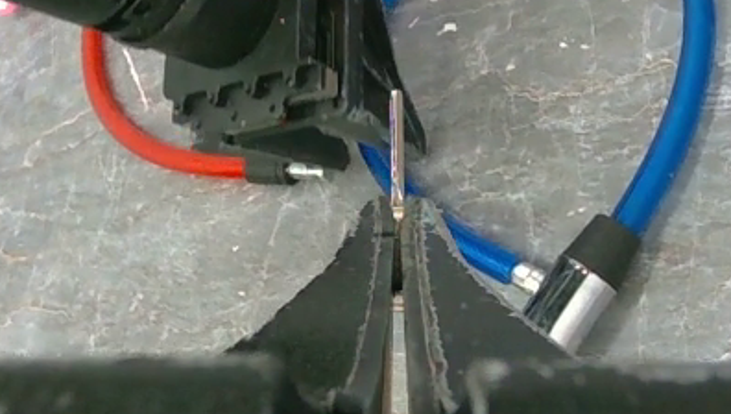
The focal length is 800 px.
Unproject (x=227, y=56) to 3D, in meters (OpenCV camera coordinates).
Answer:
(-0.050, -0.056, 0.293)

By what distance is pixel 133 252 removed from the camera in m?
0.455

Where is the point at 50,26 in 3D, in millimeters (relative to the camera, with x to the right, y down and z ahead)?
(-239, -138, 609)

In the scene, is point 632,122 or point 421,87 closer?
point 632,122

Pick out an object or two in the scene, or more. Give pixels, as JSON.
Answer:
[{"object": "thin metal key", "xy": [395, 148]}]

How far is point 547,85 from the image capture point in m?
0.350

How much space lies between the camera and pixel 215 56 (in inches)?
11.48

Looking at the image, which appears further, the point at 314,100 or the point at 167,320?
the point at 167,320

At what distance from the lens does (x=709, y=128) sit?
30.3 cm

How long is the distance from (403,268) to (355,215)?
0.270 m

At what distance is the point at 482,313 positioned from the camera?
9.1cm

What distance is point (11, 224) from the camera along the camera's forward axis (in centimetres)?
53.0

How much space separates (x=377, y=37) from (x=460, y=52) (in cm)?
6.6

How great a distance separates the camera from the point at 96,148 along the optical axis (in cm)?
51.3

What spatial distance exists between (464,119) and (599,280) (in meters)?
0.113

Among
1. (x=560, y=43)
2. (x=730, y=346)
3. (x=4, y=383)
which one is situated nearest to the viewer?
(x=4, y=383)

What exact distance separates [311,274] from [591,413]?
0.351 meters

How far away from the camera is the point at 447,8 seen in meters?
0.399
